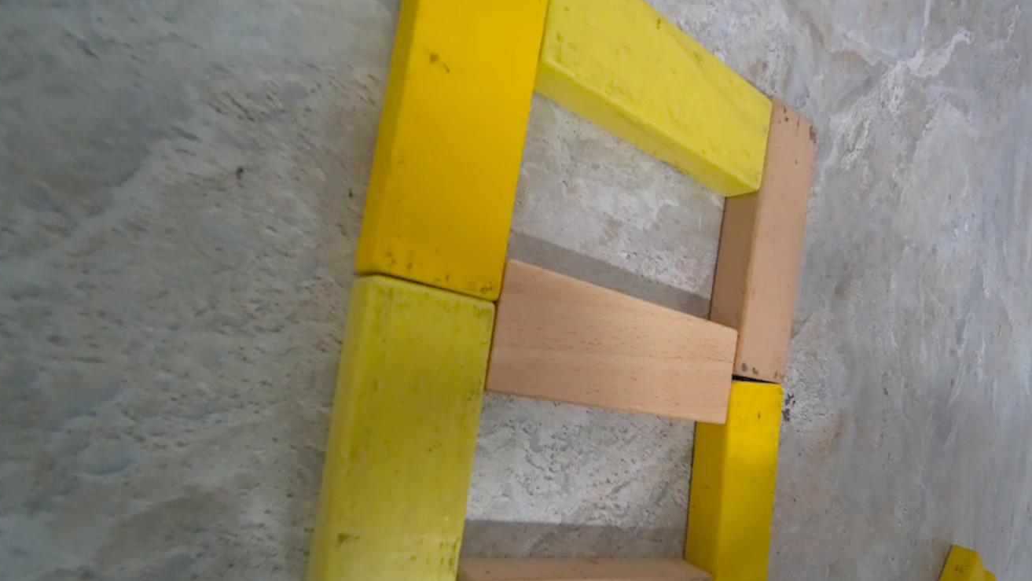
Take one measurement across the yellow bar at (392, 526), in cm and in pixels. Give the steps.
True size: about 2.9 cm
Edge pixels: (318, 515), (461, 536)
Size in the image = sqrt((461 - 318)^2 + (536 - 515)^2) = 145 px
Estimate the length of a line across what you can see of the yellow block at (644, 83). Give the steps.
True size: about 3.3 cm
Edge pixels: (608, 130), (684, 33)
Size in the image = sqrt((684 - 608)^2 + (130 - 33)^2) = 123 px
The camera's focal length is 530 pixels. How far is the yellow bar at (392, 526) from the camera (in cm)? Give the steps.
Distance = focal length * true size / size in the image = 530 * 2.9 / 145 = 10.6 cm
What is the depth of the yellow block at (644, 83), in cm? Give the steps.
Distance = focal length * true size / size in the image = 530 * 3.3 / 123 = 14.2 cm
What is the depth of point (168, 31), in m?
0.09
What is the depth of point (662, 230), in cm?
16.5
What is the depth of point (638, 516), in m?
0.16
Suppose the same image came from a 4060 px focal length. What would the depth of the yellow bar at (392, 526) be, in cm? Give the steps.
Distance = focal length * true size / size in the image = 4060 * 2.9 / 145 = 81.2 cm
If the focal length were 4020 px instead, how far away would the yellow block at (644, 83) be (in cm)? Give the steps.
Distance = focal length * true size / size in the image = 4020 * 3.3 / 123 = 107.9 cm
